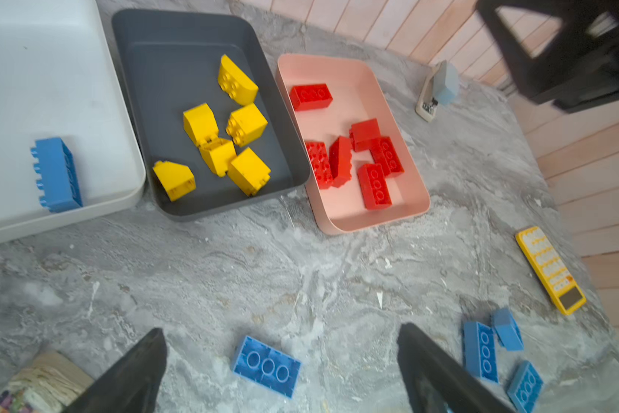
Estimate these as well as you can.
Which of the yellow brick at 238,85 or the blue brick at 260,364 leaves more empty space between itself and the top of the image?
Answer:
The blue brick.
To put the dark grey tray at 171,45 at the image centre by turning the camera, should the camera turn right or left?
Answer:
Left.
Relative to the dark grey tray at 171,45, is steering to the right a move toward or away from it?
Answer:
Away from.
Would an arrow drawn from the gripper pointing away from the yellow brick at 238,85 aim to the right or left?
Answer:
Right.
After a quarter turn clockwise of the image, which of the blue brick at 260,364 or the yellow brick at 238,85 lies closer to the right edge?
Answer:
The yellow brick.
